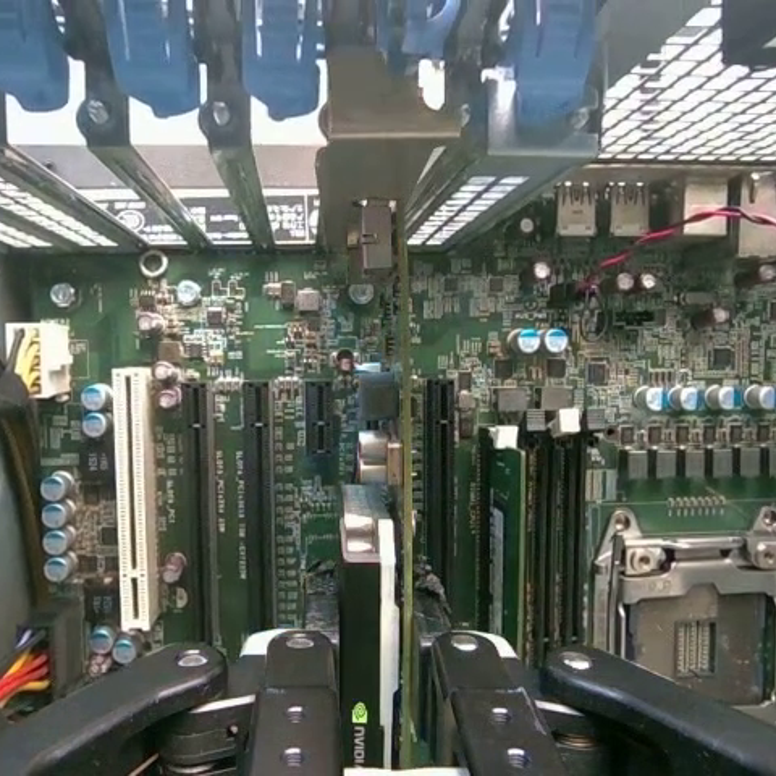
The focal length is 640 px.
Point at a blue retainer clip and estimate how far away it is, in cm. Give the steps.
Position in the image: (154, 57)
Edge pixels: (114, 63), (193, 47)
Apparent size = √((193 - 114)² + (63 - 47)²) = 81 px
True size ≈ 1.2 cm
Distance = focal length × true size / apparent size = 640 × 1.2 / 81 = 9.5 cm
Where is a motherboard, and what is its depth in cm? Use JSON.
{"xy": [227, 324], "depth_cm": 21.6}
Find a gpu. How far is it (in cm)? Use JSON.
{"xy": [369, 598], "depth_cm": 12.2}
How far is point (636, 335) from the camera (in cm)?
22.3
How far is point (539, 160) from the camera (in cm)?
11.4
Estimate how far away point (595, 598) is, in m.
0.23
